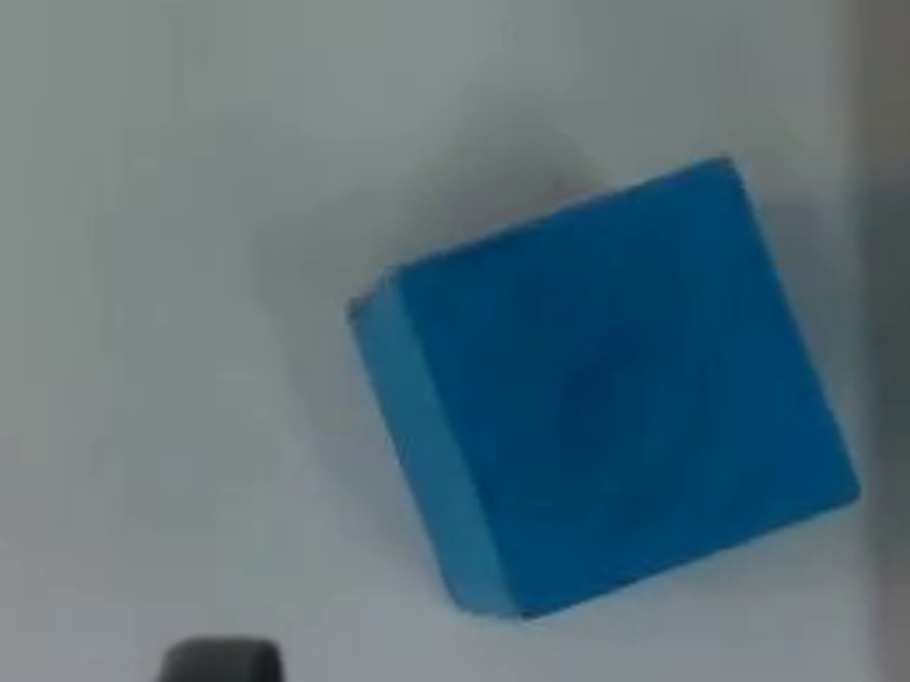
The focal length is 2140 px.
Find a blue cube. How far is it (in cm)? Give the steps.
Location: (607, 389)
Opposite edges: (535, 221), (665, 568)
Span in the image = √((665 - 535)² + (568 - 221)²) = 371 px
Actual span ≈ 4.8 cm
Depth = focal length · actual span / span in the image = 2140 · 4.8 / 371 = 27.7 cm
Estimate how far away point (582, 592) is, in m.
0.274
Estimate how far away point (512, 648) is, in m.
0.319
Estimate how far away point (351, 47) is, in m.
0.333
